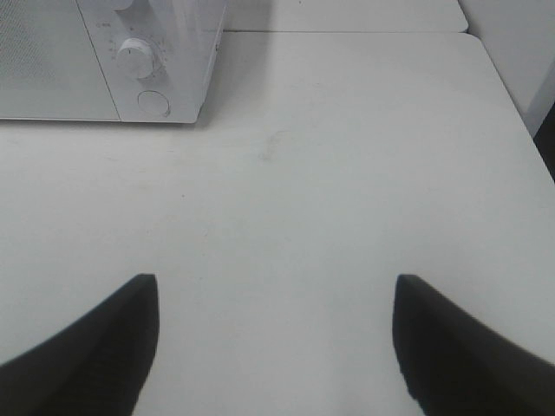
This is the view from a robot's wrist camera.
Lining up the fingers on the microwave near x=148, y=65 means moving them 12.4 cm to the left and 3.4 cm up.
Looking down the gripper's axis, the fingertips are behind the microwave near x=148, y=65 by 36.2 cm.
